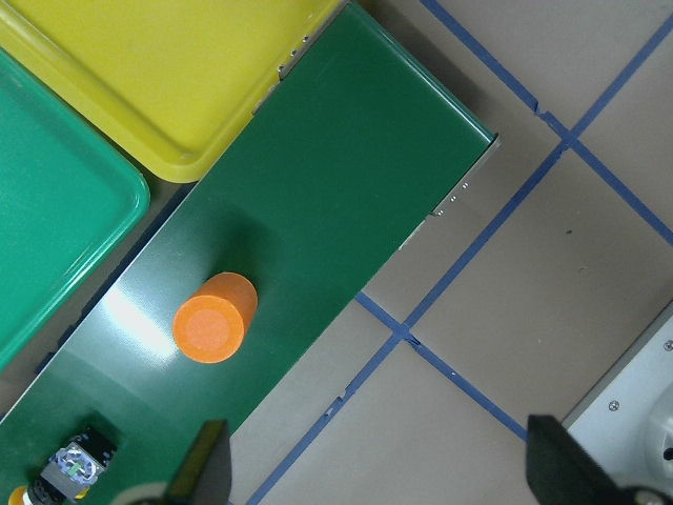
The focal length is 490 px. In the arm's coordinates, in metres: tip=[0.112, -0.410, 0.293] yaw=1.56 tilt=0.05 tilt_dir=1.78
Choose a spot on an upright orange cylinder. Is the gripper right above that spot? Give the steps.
Upright orange cylinder: at (213, 318)
Where the gripper would land: (341, 301)
Error right in the image ≈ -0.086 m
Error up in the image ≈ 0.004 m
Image right, in the arm's axes = (cos(yaw), sin(yaw)) = (cos(1.56), sin(1.56)) = (0.011, 1.000)
Image up, in the arm's axes = (-sin(yaw), cos(yaw)) = (-1.000, 0.011)
Move = error right * image right + error up * image up = -0.086 * (0.011, 1.000) + 0.004 * (-1.000, 0.011) = (-0.005, -0.086) m
New position = tip + move = (0.112, -0.410) + (-0.005, -0.086) = (0.107, -0.496) m
Distance to move = sqrt((-0.005)^2 + (-0.086)^2) = 0.086 m
Lined up (within 0.02 m)? 0.086 >= 0.02, so no
